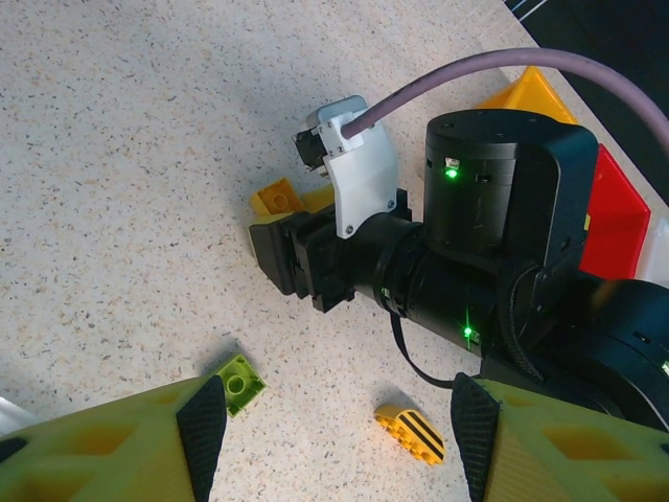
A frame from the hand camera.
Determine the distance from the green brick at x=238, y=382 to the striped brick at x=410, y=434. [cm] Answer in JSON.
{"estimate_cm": 15.0}
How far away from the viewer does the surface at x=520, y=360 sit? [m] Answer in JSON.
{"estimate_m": 0.172}
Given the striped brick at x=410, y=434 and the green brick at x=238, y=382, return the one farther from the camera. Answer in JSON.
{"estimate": "striped brick"}
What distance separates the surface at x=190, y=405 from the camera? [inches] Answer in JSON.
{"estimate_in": 2.9}
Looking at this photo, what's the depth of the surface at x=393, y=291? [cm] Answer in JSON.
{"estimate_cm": 23.8}
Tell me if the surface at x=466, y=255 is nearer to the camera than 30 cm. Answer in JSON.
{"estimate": true}
